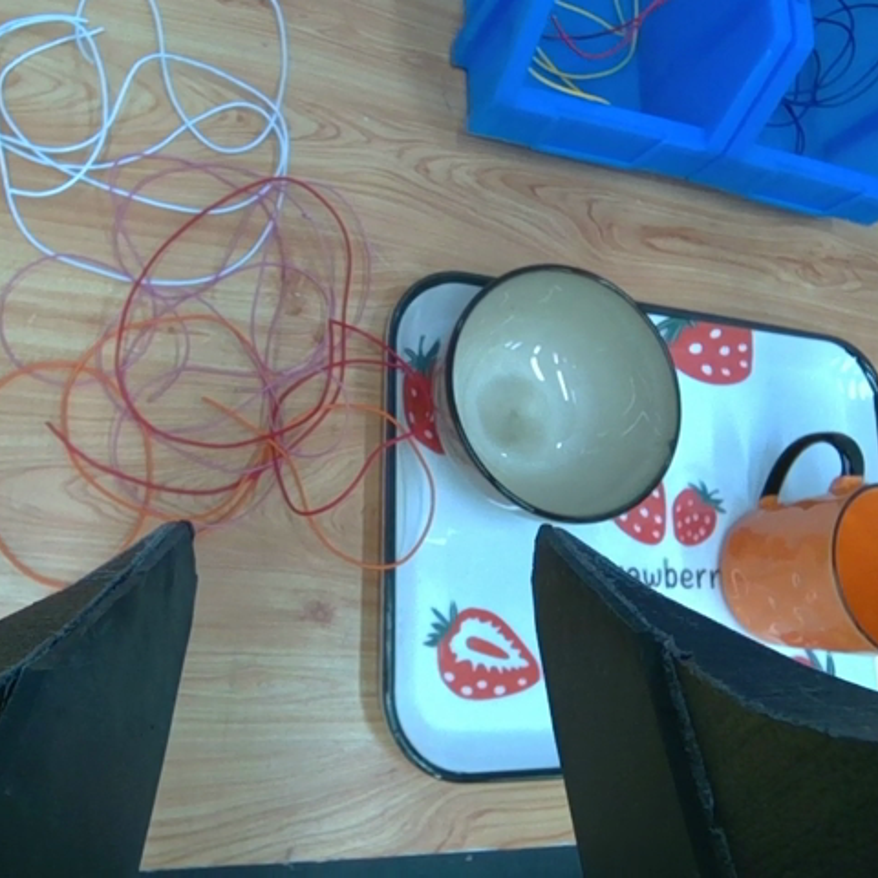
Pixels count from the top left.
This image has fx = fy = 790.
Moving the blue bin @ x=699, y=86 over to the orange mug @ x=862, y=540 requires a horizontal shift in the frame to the right.
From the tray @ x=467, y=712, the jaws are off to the left as seen in the photo.
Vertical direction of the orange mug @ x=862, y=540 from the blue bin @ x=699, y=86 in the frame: down
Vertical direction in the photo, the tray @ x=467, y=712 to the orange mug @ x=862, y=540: up.
